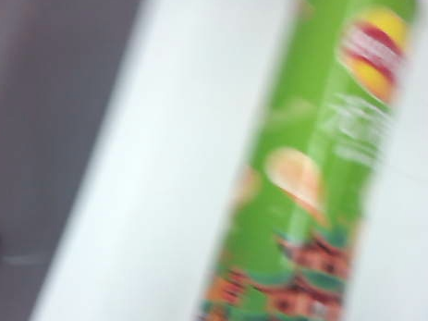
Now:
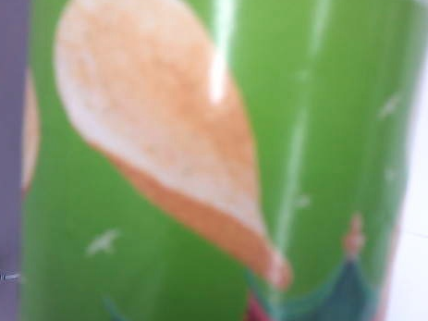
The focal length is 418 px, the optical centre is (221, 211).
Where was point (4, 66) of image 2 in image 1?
[35, 57]
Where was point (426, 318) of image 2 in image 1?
out of view
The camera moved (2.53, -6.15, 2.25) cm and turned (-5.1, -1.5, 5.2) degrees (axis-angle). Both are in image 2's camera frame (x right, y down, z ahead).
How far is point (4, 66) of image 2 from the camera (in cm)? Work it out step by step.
Match in image 1: (35, 57)
Lens distortion: small
With the camera's turn undone = (35, 57) rotated by (5.1, 1.5, -5.2) degrees = (26, 33)
Parallax in y = 33 − 66 = -33 px
Pixels from centre = 33 − 211 = -178 px
Depth = (focal length × move down − pixels from centre × move ahead) ÷ parallax = (418 × (-6.15) − (-178) × 2.25) ÷ (-33) = (-2570.7 − (-400.5)) ÷ (-33) = -2170.2 ÷ (-33) = 65.8 cm
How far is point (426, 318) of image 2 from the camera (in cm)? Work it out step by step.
Match in image 1: out of view, so can't triangulate
Depth ≈ 20.5 cm
